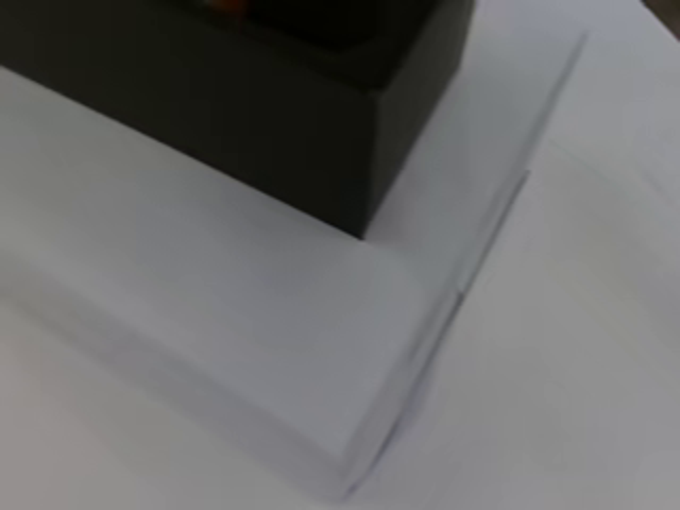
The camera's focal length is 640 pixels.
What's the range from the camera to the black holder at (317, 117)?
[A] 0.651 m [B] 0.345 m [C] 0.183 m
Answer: C
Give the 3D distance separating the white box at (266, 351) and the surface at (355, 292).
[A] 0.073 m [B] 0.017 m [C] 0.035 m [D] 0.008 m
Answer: C
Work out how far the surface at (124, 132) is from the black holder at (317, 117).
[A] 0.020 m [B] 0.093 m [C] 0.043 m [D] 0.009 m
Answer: B
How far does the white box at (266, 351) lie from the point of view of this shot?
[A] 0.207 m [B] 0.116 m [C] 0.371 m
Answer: A
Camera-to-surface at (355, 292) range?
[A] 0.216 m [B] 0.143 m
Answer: A
